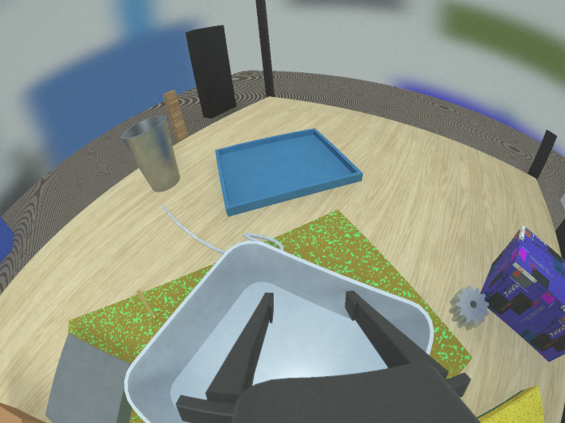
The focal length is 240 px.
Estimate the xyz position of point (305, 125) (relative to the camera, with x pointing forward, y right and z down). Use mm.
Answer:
(504, 53, -195)

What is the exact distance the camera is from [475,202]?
290 mm

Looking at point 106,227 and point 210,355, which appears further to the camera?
point 106,227

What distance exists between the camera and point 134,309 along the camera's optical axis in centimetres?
21.2

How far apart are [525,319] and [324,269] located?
0.234 meters

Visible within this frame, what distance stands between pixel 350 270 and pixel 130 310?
0.823 feet

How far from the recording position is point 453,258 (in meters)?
0.228

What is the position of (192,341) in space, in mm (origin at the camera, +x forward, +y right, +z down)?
(170, -77, 111)

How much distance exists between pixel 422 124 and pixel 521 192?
247.2 centimetres

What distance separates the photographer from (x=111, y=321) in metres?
0.199

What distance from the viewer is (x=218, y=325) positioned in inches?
7.83

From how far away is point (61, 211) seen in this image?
64.55 inches

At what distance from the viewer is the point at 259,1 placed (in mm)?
1708

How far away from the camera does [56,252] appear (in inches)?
10.90

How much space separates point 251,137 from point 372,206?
294 millimetres

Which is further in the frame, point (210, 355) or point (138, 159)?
point (138, 159)
